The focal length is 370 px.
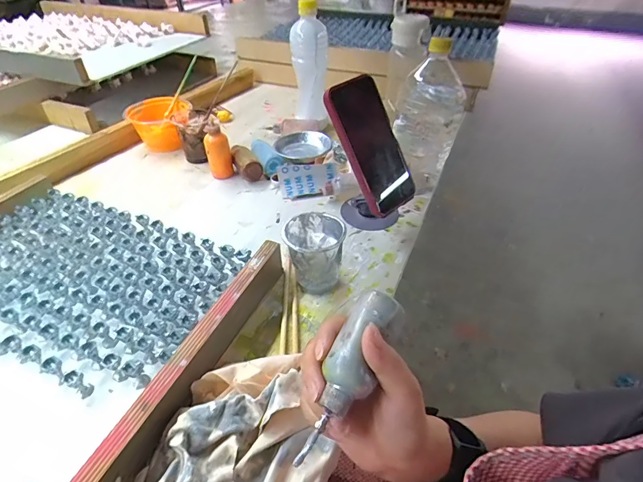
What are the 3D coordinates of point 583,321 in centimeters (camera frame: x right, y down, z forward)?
(97.8, 29.9, 138.2)

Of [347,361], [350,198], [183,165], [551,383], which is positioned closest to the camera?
[347,361]

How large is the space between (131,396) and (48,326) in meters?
0.115

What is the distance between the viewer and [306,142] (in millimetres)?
707

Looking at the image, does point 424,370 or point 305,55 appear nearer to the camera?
point 305,55

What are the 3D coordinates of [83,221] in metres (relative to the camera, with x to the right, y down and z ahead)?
(-0.312, -0.025, 0.486)

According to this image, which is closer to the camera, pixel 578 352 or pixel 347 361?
pixel 347 361

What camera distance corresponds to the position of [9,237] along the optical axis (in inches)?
18.21

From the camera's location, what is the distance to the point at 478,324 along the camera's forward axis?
1.395 m

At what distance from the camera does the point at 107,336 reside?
0.352m

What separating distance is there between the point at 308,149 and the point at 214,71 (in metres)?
0.553

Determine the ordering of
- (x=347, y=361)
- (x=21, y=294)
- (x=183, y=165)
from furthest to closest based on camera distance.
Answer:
(x=183, y=165), (x=21, y=294), (x=347, y=361)

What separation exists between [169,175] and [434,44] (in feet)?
1.572

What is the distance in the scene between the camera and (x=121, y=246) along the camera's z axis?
0.450 meters

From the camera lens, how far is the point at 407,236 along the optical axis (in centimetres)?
50.1

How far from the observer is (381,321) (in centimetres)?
25.1

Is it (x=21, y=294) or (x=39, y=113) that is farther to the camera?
(x=39, y=113)

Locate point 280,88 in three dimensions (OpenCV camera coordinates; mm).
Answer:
(-109, -403, 976)

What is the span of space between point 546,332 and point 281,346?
1313 mm

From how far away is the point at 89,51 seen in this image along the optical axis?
89.3 cm

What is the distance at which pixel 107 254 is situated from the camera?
438 mm

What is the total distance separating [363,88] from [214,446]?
40.9 cm

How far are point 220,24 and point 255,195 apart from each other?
1.932 metres
